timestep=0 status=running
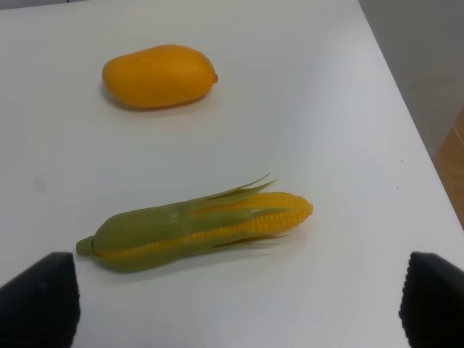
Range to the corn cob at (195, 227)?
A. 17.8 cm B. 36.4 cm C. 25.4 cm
B.
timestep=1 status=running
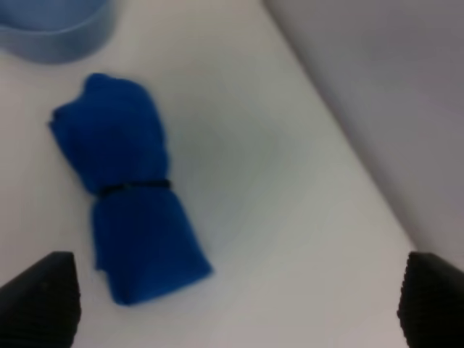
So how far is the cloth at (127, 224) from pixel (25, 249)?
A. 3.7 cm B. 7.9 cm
B.
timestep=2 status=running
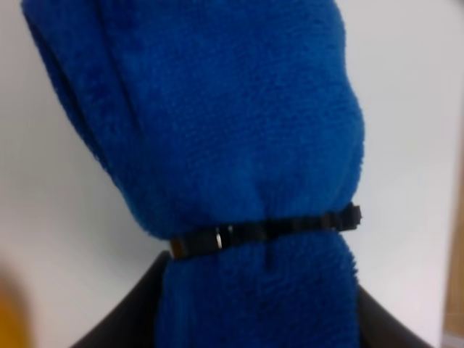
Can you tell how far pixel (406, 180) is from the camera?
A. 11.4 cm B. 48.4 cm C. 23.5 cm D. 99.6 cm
C.
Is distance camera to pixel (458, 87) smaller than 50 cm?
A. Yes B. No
A.
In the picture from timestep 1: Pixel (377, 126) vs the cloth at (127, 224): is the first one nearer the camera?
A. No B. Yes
A.
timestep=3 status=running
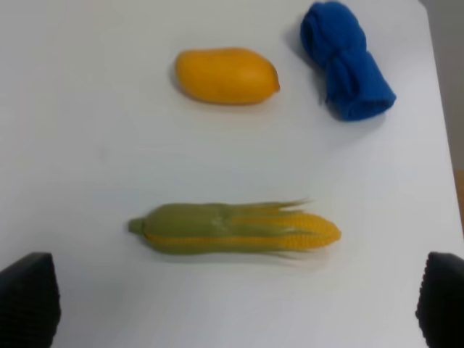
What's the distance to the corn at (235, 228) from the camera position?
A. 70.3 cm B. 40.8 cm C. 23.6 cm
B.
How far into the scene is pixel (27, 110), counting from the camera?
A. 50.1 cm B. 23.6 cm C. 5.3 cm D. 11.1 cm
A.
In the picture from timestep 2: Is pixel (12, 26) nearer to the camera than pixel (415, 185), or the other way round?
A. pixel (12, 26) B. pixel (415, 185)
A.
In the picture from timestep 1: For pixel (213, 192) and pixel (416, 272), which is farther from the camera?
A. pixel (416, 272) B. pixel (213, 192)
B.
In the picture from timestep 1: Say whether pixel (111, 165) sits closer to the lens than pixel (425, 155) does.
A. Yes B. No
A.
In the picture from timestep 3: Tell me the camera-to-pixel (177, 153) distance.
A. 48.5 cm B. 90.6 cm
A.
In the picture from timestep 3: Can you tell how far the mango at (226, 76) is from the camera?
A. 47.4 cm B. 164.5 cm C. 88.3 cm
A.
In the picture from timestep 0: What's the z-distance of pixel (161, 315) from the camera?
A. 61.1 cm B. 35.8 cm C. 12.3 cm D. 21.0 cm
B.
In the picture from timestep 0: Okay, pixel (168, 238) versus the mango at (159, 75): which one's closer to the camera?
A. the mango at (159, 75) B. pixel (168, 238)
B.
